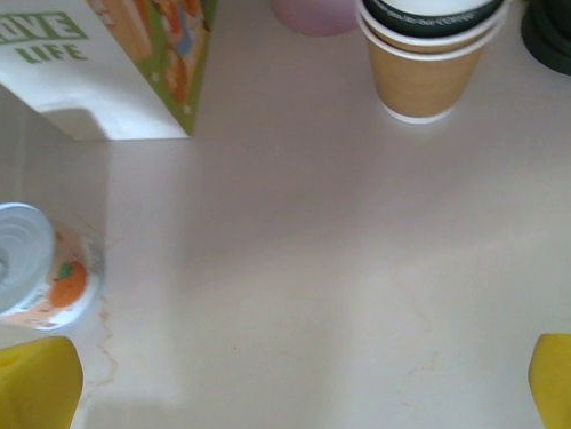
Q: What's the distance from my viewpoint to the paper bag at pixel (102, 21)?
(A) 16.4 centimetres
(B) 37.5 centimetres
(C) 24.8 centimetres
A: (C)
Q: Now find how far pixel (557, 381) is from the paper bag at pixel (102, 21).
(A) 49.3 centimetres
(B) 26.5 centimetres
(C) 91.6 centimetres
A: (B)
Q: camera to pixel (383, 40) distance pls
(A) 25.6 centimetres
(B) 15.9 centimetres
A: (A)
Q: depth from camera for pixel (521, 362)
(A) 58.5 centimetres
(B) 26.6 centimetres
(C) 12.1 centimetres
A: (B)
Q: Pixel (206, 32) is how far from pixel (194, 92)?
(A) 6.5 centimetres
(B) 3.9 centimetres
(C) 18.3 centimetres
(D) 10.9 centimetres
A: (A)
Q: Of pixel (557, 381) and pixel (206, 32), which lies nearer to the camera?
(A) pixel (206, 32)
(B) pixel (557, 381)
A: (B)
